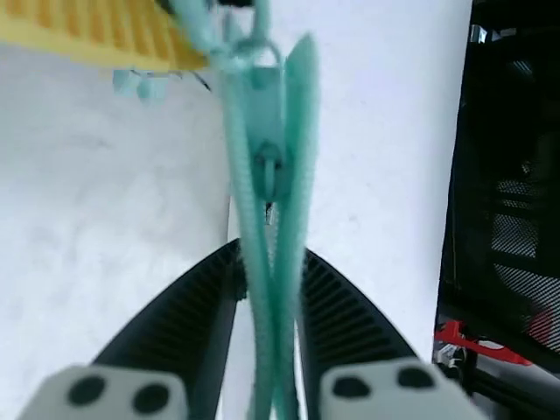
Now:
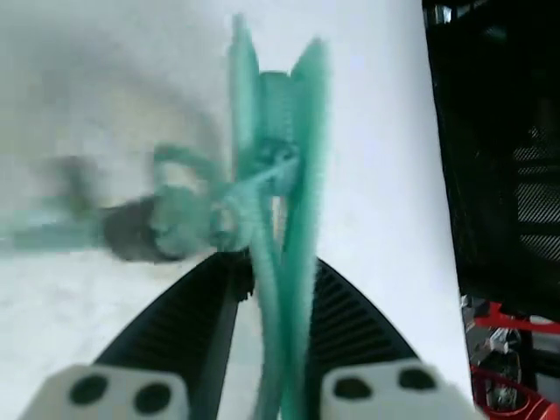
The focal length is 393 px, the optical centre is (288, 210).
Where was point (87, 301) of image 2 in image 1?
[90, 233]
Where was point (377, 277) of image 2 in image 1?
[379, 276]
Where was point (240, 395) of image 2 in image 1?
hidden
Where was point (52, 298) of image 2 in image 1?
[56, 223]
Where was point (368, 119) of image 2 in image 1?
[413, 113]
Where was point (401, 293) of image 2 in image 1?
[397, 296]
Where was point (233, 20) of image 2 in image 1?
out of view
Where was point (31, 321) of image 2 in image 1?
[29, 242]
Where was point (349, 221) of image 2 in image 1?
[367, 213]
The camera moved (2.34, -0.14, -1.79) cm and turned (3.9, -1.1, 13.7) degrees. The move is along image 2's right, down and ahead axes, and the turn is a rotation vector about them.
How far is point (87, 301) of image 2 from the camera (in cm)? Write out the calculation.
Match in image 1: (90, 233)
Lens distortion: small
Without the rotation = (90, 233) rotated by (-3.9, 1.1, -13.7) degrees = (112, 305)
Shift in x = 112 - 87 = 25 px
Pixels from centre = 112 - 288 = -176 px
Depth = (focal length × move right - pixels from centre × move ahead) / shift = (393 × 2.34 - (-176) × (-1.79)) / 25 = (919.62 - 315.04) / 25 = 604.58 / 25 = 24.2 cm
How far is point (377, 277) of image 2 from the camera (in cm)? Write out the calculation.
Match in image 1: (379, 276)
Lens distortion: small
Without the rotation = (379, 276) rotated by (-3.9, 1.1, -13.7) degrees = (405, 279)
Shift in x = 405 - 377 = 28 px
Pixels from centre = 405 - 288 = 117 px
Depth = (focal length × move right - pixels from centre × move ahead) / shift = (393 × 2.34 - 117 × (-1.79)) / 28 = (919.62 - (-209.43)) / 28 = 1129.05 / 28 = 40.3 cm
